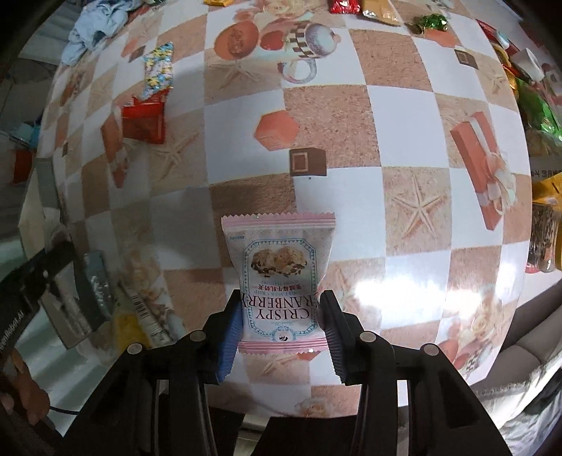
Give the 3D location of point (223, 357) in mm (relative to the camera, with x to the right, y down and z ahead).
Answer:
(-21, 43, 68)

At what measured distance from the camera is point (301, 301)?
0.335 feet

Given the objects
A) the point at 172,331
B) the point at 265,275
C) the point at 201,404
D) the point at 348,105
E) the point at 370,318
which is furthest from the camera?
the point at 172,331

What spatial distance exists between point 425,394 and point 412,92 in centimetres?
18.9

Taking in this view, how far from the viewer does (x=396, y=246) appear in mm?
145

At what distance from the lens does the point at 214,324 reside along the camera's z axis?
83 mm

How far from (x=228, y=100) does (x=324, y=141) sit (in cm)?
8.1

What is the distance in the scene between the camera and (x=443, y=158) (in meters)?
0.13

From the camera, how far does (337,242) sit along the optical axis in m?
0.15

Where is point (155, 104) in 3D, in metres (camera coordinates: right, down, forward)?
(-0.100, -0.106, 0.122)

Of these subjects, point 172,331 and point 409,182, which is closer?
point 409,182

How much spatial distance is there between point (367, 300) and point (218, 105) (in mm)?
191

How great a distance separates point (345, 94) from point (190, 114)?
0.12 m

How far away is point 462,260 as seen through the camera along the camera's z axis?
0.14 meters

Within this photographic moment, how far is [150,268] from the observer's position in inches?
6.99

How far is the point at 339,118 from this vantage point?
0.13 m

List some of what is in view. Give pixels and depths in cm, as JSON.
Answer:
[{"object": "pink cranberry crisp packet", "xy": [279, 276], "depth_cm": 10.2}]

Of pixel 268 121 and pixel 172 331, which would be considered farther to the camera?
pixel 172 331
